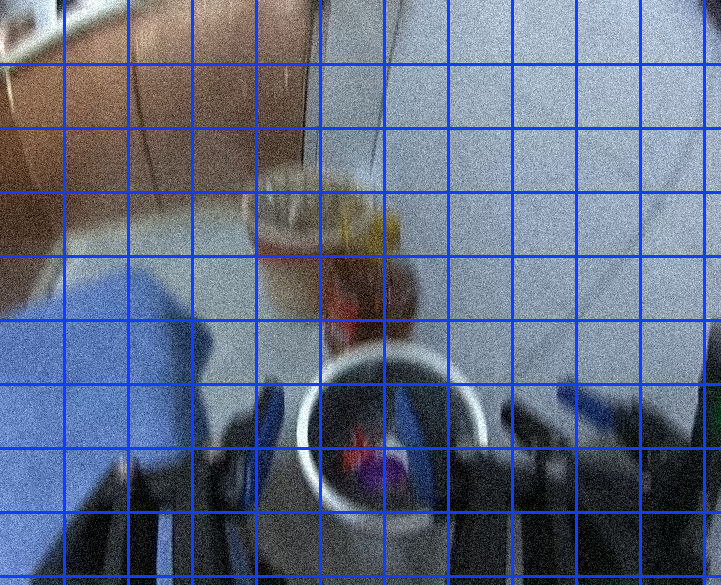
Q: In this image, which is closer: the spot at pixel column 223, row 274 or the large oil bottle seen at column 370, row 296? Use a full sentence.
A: Of the two, the spot at pixel column 223, row 274 and the large oil bottle seen at column 370, row 296, the one nearest the camera is the large oil bottle seen at column 370, row 296.
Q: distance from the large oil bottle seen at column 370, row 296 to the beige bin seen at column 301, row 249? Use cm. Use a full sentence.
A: In the real scene, the large oil bottle seen at column 370, row 296 and the beige bin seen at column 301, row 249 are separated by 14.9 cm, point to point.
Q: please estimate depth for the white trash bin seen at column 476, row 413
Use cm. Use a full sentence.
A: Seen from the camera, the white trash bin seen at column 476, row 413 lies at a depth of 38.9 cm.
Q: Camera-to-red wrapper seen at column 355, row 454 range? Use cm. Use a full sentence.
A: Relative to the camera, the red wrapper seen at column 355, row 454 sits at a depth of 48.5 cm.
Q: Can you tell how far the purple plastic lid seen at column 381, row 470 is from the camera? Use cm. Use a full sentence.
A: The z-distance from the camera to the purple plastic lid seen at column 381, row 470 is 46.9 cm.
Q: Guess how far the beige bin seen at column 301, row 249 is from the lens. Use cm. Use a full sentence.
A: The beige bin seen at column 301, row 249 has a depth from the camera of 55.3 cm.
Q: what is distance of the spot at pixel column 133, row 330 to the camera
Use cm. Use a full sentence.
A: The depth of the spot at pixel column 133, row 330 is 16.6 cm.
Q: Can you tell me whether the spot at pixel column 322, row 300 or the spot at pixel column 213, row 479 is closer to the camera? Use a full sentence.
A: Of the two, the spot at pixel column 322, row 300 and the spot at pixel column 213, row 479, the one nearest the camera is the spot at pixel column 213, row 479.
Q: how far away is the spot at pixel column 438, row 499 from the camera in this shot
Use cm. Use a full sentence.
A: Seen from the camera, the spot at pixel column 438, row 499 lies at a depth of 6.3 cm.
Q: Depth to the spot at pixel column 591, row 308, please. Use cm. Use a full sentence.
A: From where the picture was taken, the spot at pixel column 591, row 308 is about 24.2 cm away.
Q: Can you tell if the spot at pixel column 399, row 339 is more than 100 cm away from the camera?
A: No.
